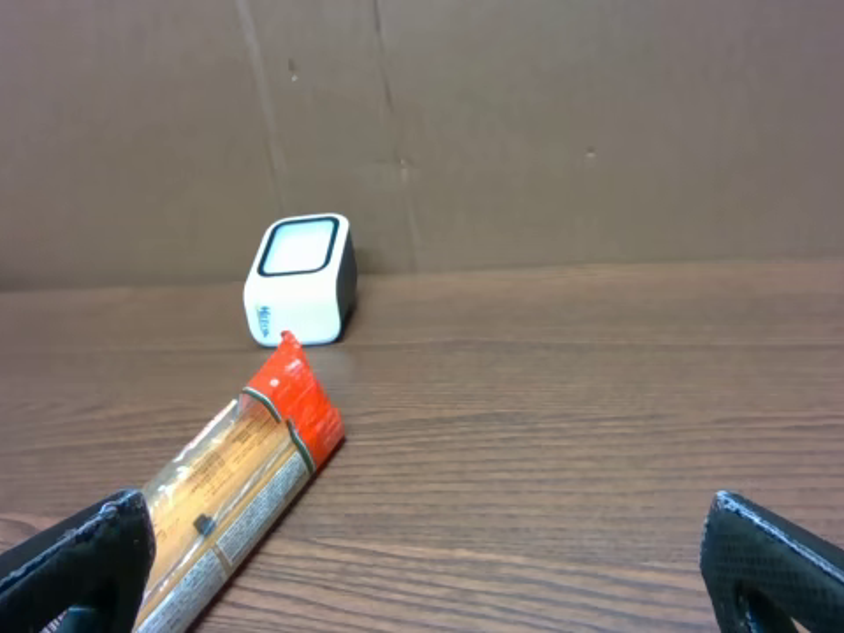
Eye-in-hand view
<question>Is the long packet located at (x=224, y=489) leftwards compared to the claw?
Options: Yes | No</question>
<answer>Yes</answer>
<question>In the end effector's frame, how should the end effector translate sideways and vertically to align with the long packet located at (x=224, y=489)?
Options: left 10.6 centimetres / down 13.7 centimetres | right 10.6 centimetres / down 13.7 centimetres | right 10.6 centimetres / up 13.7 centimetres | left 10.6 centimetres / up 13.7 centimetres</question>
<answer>left 10.6 centimetres / down 13.7 centimetres</answer>
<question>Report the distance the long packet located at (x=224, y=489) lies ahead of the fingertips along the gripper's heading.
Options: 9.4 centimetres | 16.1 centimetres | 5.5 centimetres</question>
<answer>16.1 centimetres</answer>
